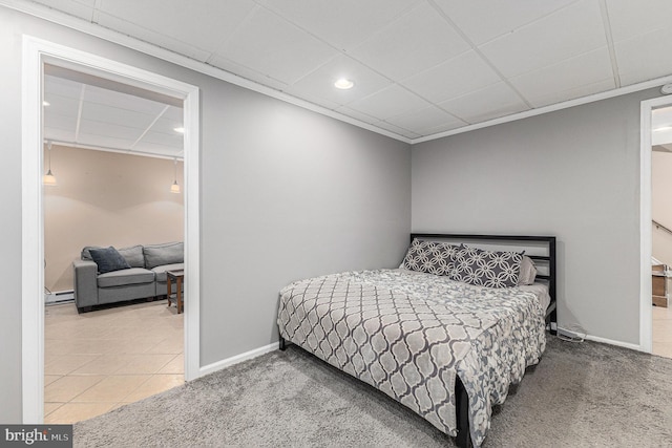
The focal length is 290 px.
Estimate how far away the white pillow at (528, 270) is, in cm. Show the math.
Edge pixels: (526, 255), (522, 285)
Real span: about 31.2 cm
Span in pixels = sqrt((526 - 522)^2 + (285 - 255)^2) = 30 px
Distance = focal length * real span / span in pixels = 290 * 31.2 / 30 = 301.6 cm
